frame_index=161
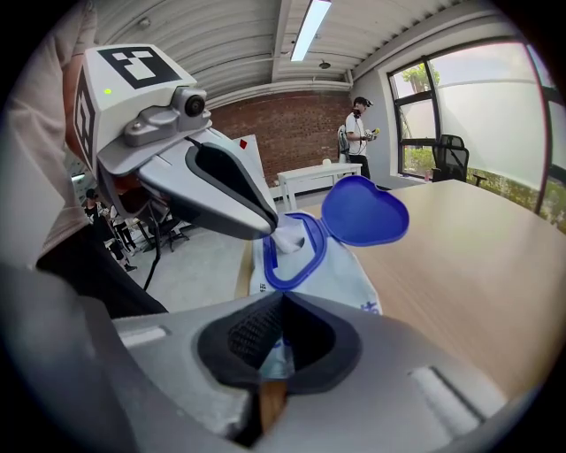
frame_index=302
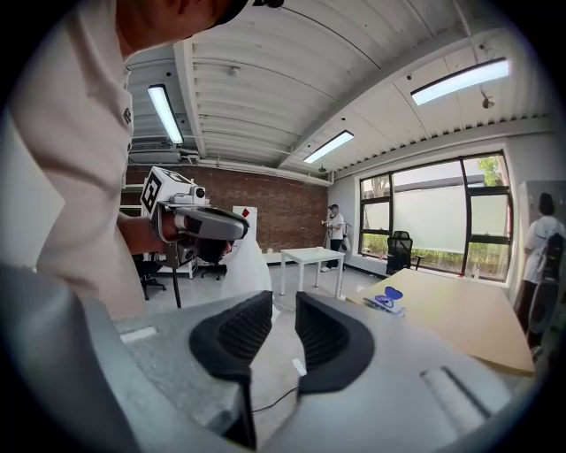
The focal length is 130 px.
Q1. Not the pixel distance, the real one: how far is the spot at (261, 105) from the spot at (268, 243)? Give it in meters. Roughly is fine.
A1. approximately 3.3 m

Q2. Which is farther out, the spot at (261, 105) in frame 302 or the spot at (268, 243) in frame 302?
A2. the spot at (268, 243) in frame 302

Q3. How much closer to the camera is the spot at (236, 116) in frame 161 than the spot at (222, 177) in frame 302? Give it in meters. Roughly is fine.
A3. 0.7 m

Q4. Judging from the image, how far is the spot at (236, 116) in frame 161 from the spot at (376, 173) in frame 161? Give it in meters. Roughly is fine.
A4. approximately 3.8 m

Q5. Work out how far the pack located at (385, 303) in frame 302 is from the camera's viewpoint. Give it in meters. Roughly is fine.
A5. approximately 0.6 m

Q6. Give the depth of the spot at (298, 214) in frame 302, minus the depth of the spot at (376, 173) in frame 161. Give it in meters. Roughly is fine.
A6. 1.4 m

